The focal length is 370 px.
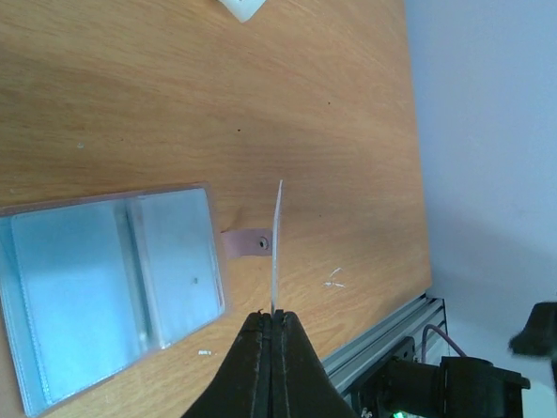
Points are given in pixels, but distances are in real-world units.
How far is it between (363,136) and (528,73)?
0.37 m

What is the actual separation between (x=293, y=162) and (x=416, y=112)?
486 millimetres

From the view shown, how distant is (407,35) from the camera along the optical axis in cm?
73.0

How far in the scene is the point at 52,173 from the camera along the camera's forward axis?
0.634ft

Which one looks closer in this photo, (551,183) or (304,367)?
(304,367)

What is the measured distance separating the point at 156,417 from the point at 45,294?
0.11 m

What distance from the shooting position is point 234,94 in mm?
311

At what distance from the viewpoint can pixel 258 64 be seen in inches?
13.44

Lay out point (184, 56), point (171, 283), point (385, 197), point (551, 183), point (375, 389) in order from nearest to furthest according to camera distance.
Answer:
point (171, 283) < point (184, 56) < point (375, 389) < point (385, 197) < point (551, 183)

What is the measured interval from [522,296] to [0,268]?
0.76 meters

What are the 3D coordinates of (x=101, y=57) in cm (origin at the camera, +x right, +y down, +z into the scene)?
(-10.8, -9.3, 22.0)

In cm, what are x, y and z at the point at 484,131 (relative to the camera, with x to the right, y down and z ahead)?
(38.0, -14.4, 68.1)

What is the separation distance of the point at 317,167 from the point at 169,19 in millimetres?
214

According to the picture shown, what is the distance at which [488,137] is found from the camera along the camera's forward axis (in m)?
0.68

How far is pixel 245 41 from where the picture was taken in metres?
0.33

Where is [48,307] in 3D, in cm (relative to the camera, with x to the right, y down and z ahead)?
(-11.6, 5.0, 18.2)

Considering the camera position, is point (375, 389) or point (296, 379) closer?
point (296, 379)

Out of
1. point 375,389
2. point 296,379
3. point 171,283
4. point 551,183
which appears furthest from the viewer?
point 551,183

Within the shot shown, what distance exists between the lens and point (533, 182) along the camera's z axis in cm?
64.0

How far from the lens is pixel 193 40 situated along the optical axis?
0.28 m

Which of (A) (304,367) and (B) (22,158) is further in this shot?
(B) (22,158)

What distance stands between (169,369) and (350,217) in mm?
291

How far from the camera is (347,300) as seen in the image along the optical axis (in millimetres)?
441
